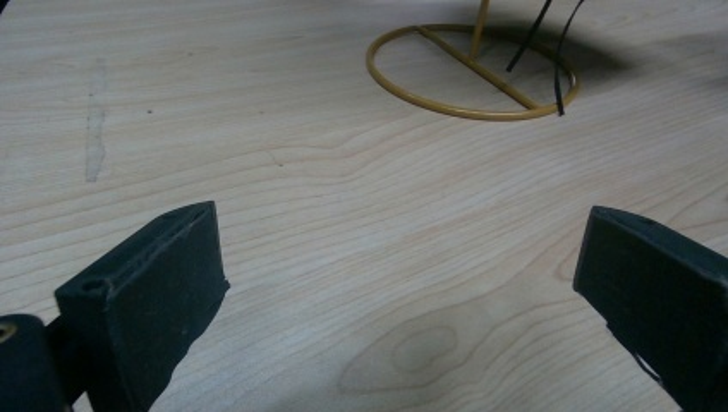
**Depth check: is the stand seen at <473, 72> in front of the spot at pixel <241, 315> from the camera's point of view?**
No.

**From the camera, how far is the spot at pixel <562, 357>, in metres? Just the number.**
0.130

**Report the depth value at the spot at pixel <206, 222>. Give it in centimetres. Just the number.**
7.9

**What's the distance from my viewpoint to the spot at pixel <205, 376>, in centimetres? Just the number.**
12.0

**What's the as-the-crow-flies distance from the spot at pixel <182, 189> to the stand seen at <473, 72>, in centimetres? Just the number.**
22.9

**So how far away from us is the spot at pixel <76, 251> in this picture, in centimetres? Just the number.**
15.4

